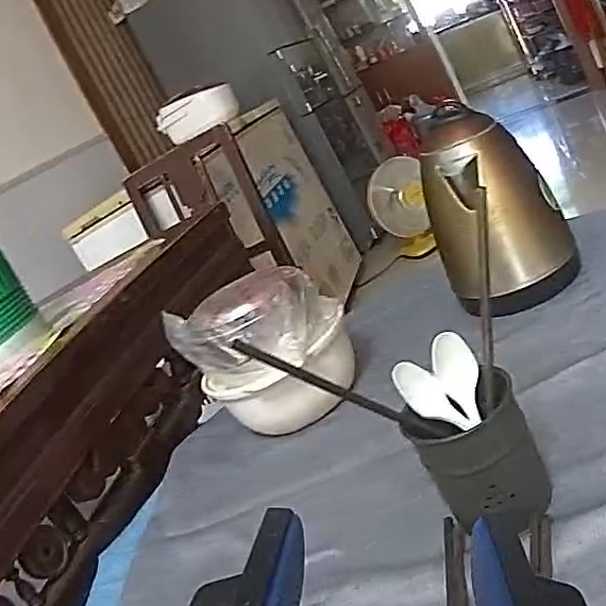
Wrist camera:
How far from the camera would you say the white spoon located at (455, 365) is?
Estimated at 0.445 metres.
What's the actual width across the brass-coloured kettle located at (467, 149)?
Around 0.132 metres across.
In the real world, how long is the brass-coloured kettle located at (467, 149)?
About 0.233 metres, I think.
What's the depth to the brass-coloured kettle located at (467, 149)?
Roughly 0.646 metres from the viewpoint.
